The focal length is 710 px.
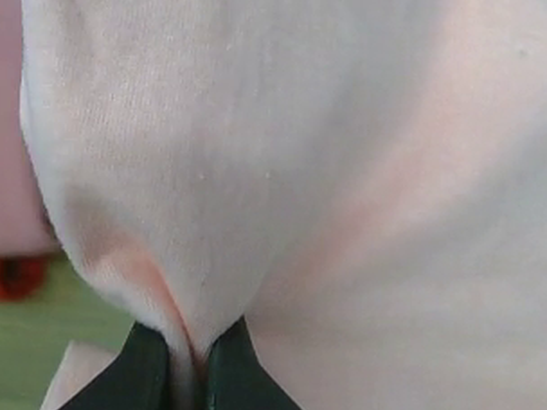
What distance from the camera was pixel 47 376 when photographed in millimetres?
289

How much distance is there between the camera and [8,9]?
25.5 cm

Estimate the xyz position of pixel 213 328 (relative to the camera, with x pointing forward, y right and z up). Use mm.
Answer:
(124, -11, -22)

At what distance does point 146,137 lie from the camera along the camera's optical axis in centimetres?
11.4

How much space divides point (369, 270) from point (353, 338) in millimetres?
21

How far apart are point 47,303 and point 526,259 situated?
0.630 feet

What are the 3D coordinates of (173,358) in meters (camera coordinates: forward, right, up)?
(0.109, -0.016, -0.024)

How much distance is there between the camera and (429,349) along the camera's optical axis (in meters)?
0.213

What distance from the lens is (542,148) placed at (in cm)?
21.4

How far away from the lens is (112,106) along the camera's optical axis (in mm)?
113

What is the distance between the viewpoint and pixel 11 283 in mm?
277

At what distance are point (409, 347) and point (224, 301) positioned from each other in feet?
0.346

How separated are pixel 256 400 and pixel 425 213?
125 millimetres

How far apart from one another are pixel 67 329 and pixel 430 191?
6.56 inches

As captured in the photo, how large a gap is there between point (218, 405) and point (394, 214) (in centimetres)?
12.3

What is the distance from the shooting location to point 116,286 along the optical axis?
0.375 ft

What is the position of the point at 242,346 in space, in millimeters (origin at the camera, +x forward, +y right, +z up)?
(114, -5, -23)

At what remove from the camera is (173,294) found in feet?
0.379
